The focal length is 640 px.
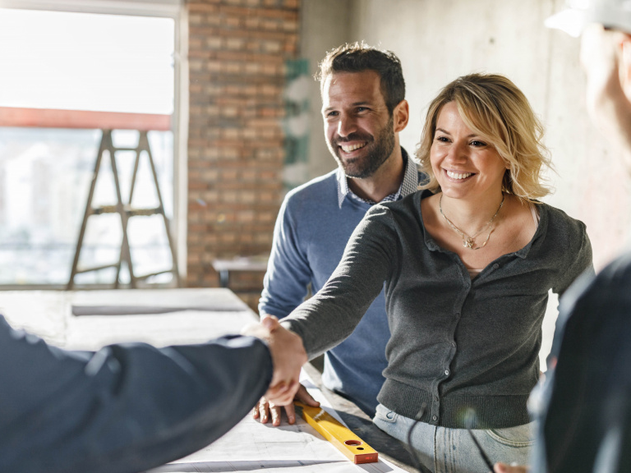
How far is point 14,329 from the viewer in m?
0.78

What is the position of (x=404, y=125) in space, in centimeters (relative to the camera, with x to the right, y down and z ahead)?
(32, -40, 232)

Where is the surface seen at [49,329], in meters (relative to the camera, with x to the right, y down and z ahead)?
(-1.08, 0.38, 2.57)

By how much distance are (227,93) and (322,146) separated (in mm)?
955

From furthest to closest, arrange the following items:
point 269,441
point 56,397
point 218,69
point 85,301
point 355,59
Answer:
point 218,69
point 85,301
point 355,59
point 269,441
point 56,397

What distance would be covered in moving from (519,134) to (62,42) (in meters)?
4.83

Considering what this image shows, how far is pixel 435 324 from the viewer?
5.14ft

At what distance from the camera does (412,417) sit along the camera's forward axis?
5.20 feet

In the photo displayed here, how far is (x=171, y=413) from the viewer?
84 cm

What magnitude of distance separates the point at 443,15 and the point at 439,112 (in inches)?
100

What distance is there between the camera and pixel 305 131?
5.67 metres

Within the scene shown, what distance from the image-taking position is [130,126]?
18.4 feet

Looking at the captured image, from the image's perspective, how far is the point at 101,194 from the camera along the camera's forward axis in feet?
18.5

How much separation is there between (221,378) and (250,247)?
4.72 metres

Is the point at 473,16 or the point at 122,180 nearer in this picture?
the point at 473,16

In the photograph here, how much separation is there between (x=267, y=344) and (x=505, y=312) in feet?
2.27

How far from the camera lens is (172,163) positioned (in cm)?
576

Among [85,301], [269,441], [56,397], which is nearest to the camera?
[56,397]

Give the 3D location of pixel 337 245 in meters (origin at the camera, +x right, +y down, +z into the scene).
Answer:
(0.07, 0.03, 2.12)

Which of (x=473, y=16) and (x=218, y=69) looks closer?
(x=473, y=16)

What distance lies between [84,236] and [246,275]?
4.60 feet

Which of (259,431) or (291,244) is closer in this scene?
(259,431)

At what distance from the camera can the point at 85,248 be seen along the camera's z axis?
5689 millimetres
